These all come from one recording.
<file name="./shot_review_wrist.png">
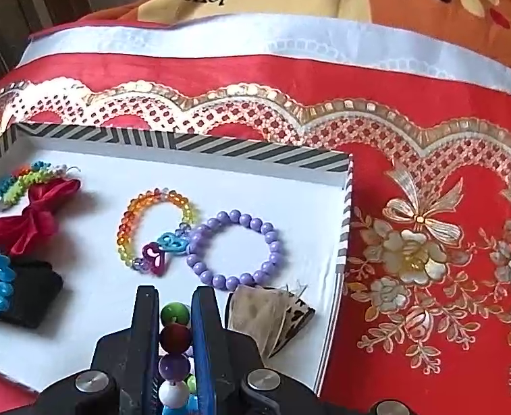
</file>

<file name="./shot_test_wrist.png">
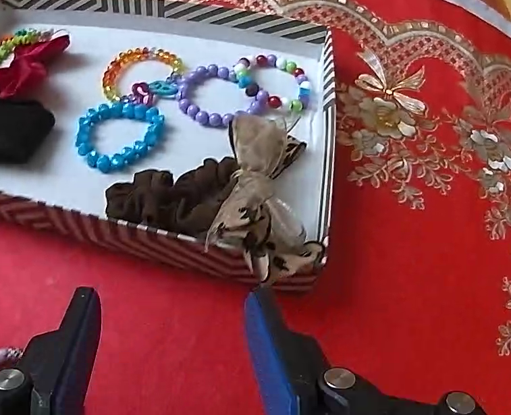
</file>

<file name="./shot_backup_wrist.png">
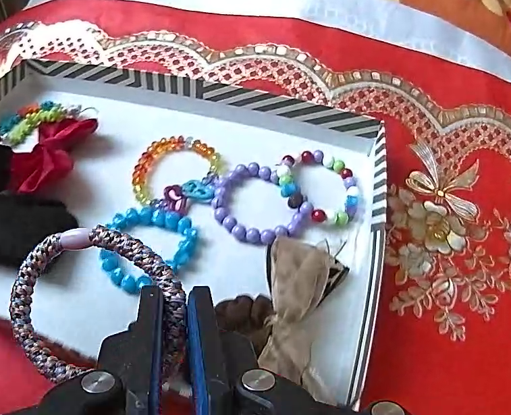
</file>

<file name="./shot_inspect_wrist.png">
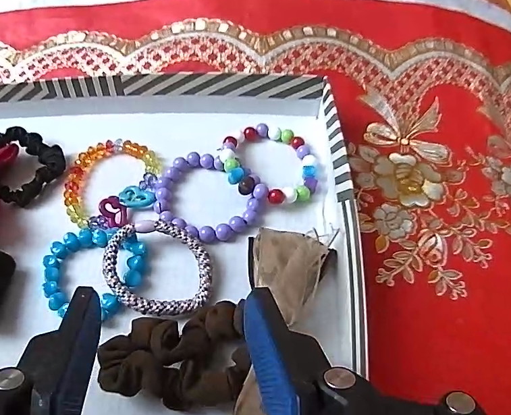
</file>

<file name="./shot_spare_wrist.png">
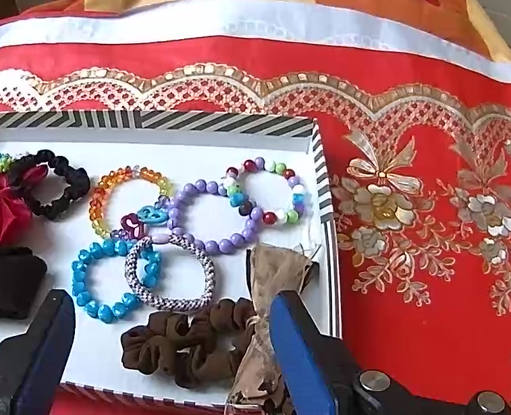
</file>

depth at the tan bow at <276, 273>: 0.242m
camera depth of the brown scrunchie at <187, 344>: 0.217m
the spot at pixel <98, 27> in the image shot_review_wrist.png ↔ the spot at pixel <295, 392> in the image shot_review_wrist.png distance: 0.461m
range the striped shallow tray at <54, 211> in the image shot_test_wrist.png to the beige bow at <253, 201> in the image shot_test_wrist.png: 0.101m
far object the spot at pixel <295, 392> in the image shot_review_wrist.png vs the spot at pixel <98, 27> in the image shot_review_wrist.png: The spot at pixel <98, 27> in the image shot_review_wrist.png
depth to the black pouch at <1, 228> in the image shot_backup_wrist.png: 0.223m
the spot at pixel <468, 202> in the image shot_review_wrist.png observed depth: 0.313m
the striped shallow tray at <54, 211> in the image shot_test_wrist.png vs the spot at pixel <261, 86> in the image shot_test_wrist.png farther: The spot at pixel <261, 86> in the image shot_test_wrist.png
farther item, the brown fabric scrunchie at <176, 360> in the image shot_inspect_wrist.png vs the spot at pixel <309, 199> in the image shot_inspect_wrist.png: The spot at pixel <309, 199> in the image shot_inspect_wrist.png
